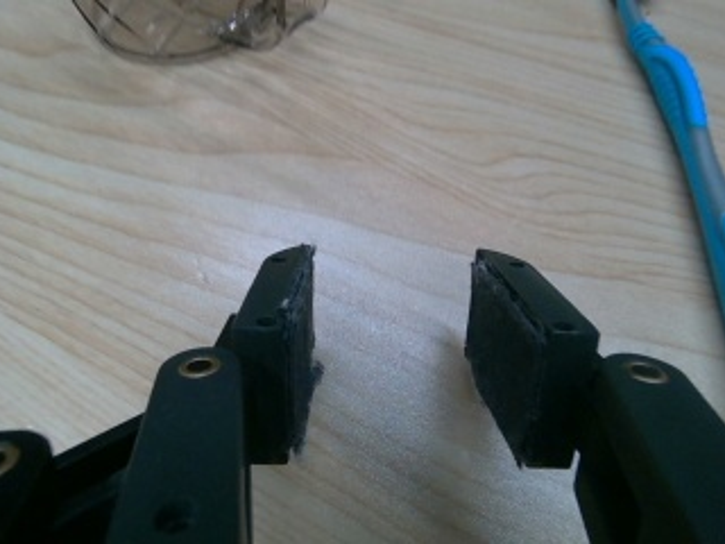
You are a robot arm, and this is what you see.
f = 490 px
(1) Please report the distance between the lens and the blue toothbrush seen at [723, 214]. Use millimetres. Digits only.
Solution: 123
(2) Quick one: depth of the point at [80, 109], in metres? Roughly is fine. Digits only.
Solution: 0.15
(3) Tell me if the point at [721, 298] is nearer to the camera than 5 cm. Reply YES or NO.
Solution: NO
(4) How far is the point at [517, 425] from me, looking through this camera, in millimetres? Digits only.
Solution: 76
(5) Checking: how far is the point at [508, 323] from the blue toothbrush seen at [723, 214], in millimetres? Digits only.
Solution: 82
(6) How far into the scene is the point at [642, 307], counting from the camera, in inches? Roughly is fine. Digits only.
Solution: 5
